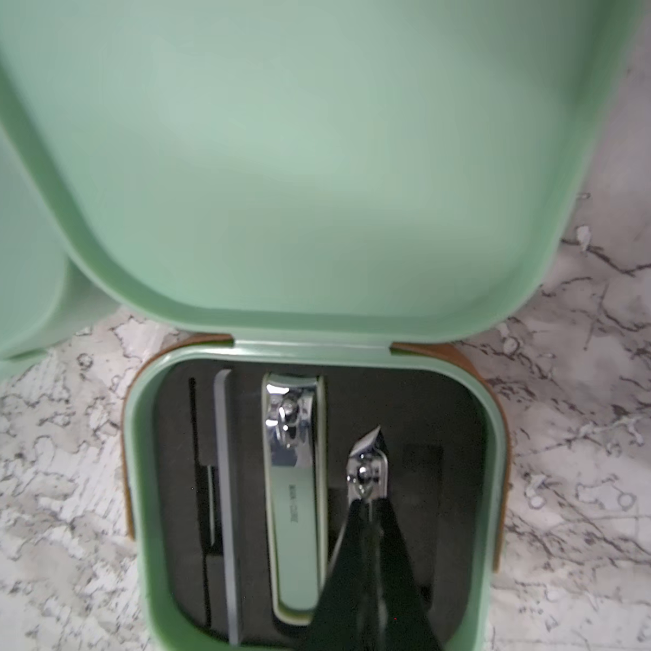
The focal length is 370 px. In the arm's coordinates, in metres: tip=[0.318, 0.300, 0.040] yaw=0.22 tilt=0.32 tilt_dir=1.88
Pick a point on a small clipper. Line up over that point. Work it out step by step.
Small clipper: pixel (365, 462)
Where the gripper would land: (376, 493)
Error right in the picture ≈ -0.003 m
Error up in the picture ≈ 0.009 m
Picture right, in the arm's axes = (cos(yaw), sin(yaw)) = (cos(0.22), sin(0.22)) = (0.976, 0.218)
Picture up, in the arm's axes = (-sin(yaw), cos(yaw)) = (-0.218, 0.976)
Move = error right × picture right + error up × picture up = -0.003 × (0.976, 0.218) + 0.009 × (-0.218, 0.976) = (-0.005, 0.008) m
Goal = tip + move = (0.318, 0.300) + (-0.005, 0.008) = (0.313, 0.308) m
Distance to move = √((-0.005)² + 0.008²) = 0.009 m
Lined up already (within 0.02 m)? 0.009 < 0.02, so yes
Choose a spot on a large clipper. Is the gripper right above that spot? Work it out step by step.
Large clipper: pixel (295, 496)
Where the gripper would land: (376, 493)
Error right in the picture ≈ -0.025 m
Error up in the picture ≈ -0.003 m
Picture right, in the arm's axes = (cos(yaw), sin(yaw)) = (cos(0.22), sin(0.22)) = (0.976, 0.218)
Picture up, in the arm's axes = (-sin(yaw), cos(yaw)) = (-0.218, 0.976)
Move = error right × picture right + error up × picture up = -0.025 × (0.976, 0.218) + (-0.003) × (-0.218, 0.976) = (-0.024, -0.008) m
Goal = tip + move = (0.318, 0.300) + (-0.024, -0.008) = (0.294, 0.292) m
Distance to move = √((-0.024)² + (-0.008)²) = 0.025 m
Lined up (within 0.02 m)? 0.025 ≥ 0.02, so no
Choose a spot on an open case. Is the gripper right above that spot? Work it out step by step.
Open case: pixel (140, 478)
Where the gripper would land: (376, 493)
Error right in the picture ≈ -0.070 m
Error up in the picture ≈ 0.003 m
Picture right, in the arm's axes = (cos(yaw), sin(yaw)) = (cos(0.22), sin(0.22)) = (0.976, 0.218)
Picture up, in the arm's axes = (-sin(yaw), cos(yaw)) = (-0.218, 0.976)
Move = error right × picture right + error up × picture up = -0.070 × (0.976, 0.218) + 0.003 × (-0.218, 0.976) = (-0.069, -0.012) m
Goal = tip + move = (0.318, 0.300) + (-0.069, -0.012) = (0.249, 0.288) m
Distance to move = √((-0.069)² + (-0.012)²) = 0.070 m
Lined up (within 0.02 m)? 0.070 ≥ 0.02, so no
